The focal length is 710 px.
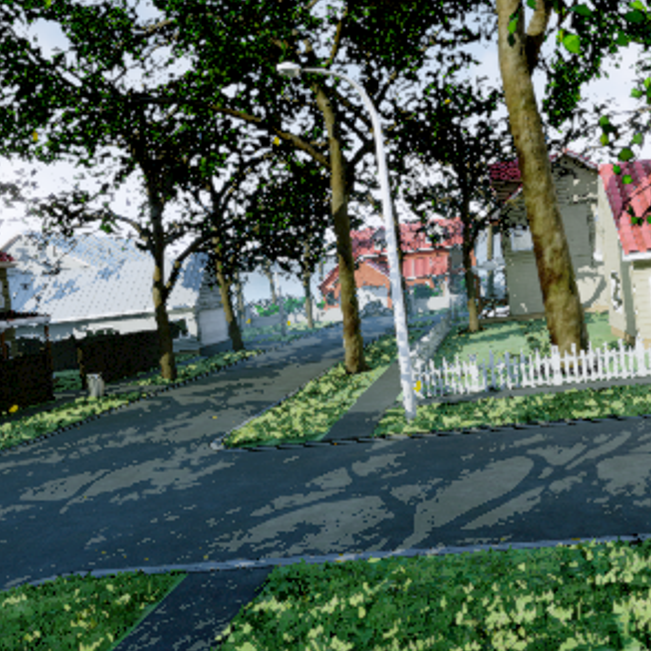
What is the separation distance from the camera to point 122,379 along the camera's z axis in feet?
121

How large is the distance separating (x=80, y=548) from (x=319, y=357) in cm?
2492

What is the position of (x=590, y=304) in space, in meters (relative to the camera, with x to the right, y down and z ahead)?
(15.47, -1.23, 39.53)

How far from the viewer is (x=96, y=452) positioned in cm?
1946

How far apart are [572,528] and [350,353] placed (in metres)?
18.6

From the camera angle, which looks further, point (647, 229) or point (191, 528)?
point (647, 229)

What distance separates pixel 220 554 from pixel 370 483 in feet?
10.9

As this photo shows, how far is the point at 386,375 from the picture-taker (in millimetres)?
25812

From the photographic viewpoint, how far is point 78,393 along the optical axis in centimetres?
3320

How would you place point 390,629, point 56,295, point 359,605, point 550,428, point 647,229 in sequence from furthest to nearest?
point 56,295
point 647,229
point 550,428
point 359,605
point 390,629

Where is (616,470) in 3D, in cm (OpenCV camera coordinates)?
(494, 244, 1148)

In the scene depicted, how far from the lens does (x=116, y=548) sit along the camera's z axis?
37.9 ft

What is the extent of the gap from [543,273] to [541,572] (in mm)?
13755

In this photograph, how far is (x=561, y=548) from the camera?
342 inches

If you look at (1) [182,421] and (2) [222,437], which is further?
(1) [182,421]

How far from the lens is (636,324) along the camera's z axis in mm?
22907

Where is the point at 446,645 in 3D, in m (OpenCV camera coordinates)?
(1.20, 3.09, 6.84)

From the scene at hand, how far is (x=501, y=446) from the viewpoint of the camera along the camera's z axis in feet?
46.4

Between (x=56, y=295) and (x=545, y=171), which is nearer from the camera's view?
(x=545, y=171)

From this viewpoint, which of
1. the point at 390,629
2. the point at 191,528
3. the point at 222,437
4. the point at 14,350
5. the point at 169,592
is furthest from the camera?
the point at 14,350

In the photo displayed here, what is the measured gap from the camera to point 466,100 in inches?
1322

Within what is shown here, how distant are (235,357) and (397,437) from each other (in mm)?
25816

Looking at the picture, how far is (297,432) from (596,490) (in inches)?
352
